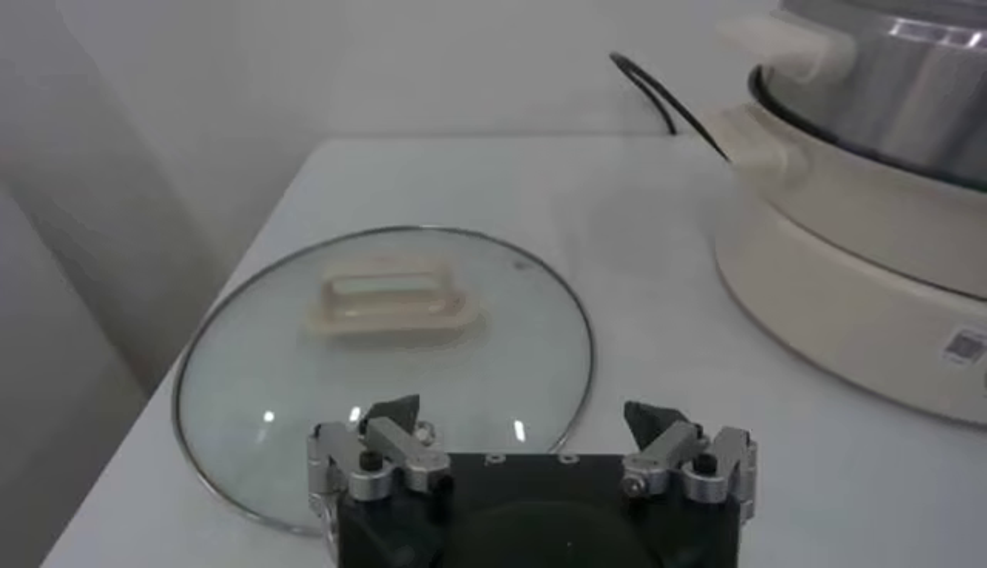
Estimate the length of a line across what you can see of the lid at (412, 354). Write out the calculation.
Actual span ≈ 27.9 cm
Edge pixels: (177, 436), (575, 298)
Apparent span = sqrt((575 - 177)^2 + (436 - 298)^2) = 421 px
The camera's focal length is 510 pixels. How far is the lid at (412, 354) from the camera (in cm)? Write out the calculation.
Distance = focal length * actual span / apparent span = 510 * 27.9 / 421 = 33.8 cm
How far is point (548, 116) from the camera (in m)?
0.64
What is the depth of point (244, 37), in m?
0.57
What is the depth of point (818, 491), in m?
0.28
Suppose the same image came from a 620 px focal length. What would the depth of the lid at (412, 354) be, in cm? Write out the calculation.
Distance = focal length * actual span / apparent span = 620 * 27.9 / 421 = 41.1 cm
